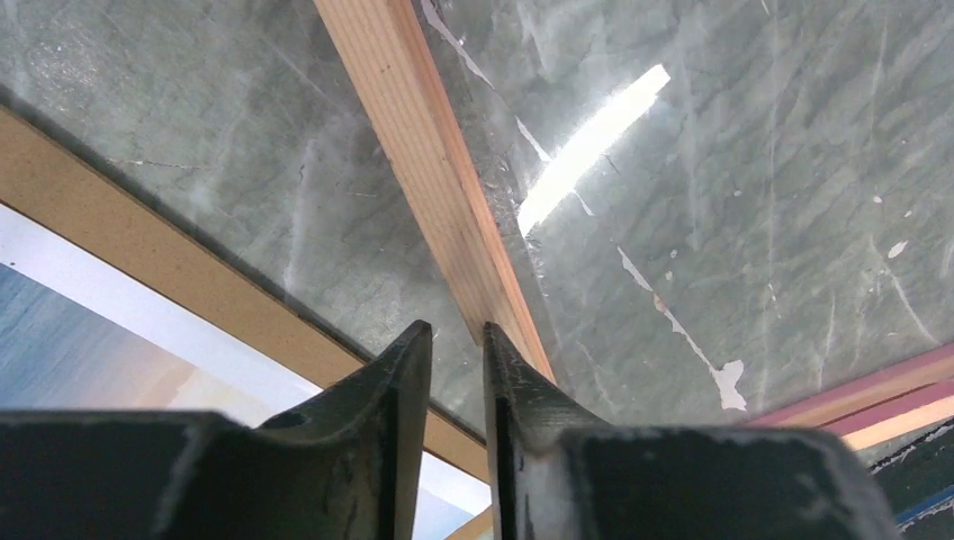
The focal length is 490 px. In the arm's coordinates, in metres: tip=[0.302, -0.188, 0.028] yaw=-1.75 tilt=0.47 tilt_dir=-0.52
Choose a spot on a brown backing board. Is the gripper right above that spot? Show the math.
Brown backing board: at (54, 190)
Spot straight below the gripper: (448, 299)
Gap right in the picture ≈ -0.105 m
Gap up in the picture ≈ 0.044 m
Picture right, in the arm's axes = (cos(yaw), sin(yaw)) = (cos(-1.75), sin(-1.75)) = (-0.178, -0.984)
Picture up, in the arm's axes = (-sin(yaw), cos(yaw)) = (0.984, -0.178)
Move = gap right · picture right + gap up · picture up = -0.105 · (-0.178, -0.984) + 0.044 · (0.984, -0.178) = (0.062, 0.095) m
New position = tip + move = (0.302, -0.188) + (0.062, 0.095) = (0.364, -0.093) m
Distance to move = √(0.062² + 0.095²) = 0.113 m
Lined up (within 0.02 m)? 0.113 ≥ 0.02, so no
